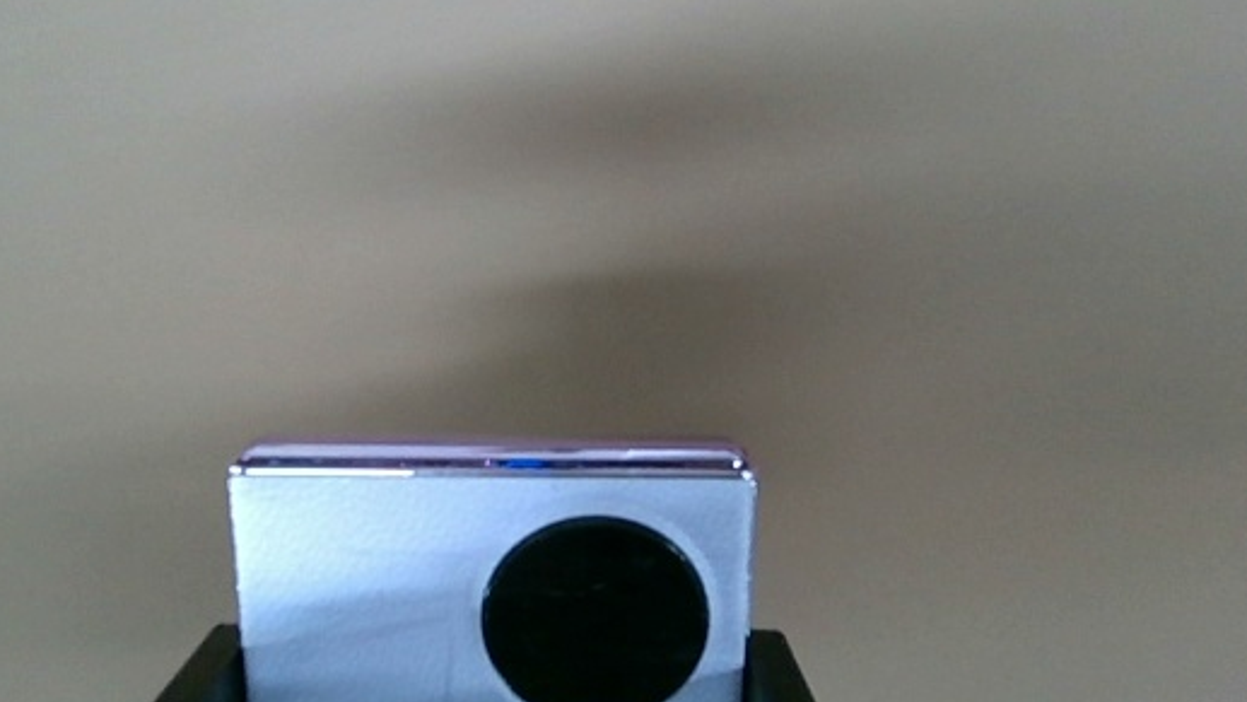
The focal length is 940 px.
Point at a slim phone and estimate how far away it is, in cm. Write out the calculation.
Location: (493, 633)
Opposite edges: (247, 658), (744, 658)
Apparent size = 744 − 247 = 497 px
Actual size ≈ 7.0 cm
Depth = focal length × actual size ÷ apparent size = 940 × 7.0 ÷ 497 = 13.2 cm
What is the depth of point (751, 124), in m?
0.262
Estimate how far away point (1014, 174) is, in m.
0.266
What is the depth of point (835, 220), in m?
0.271
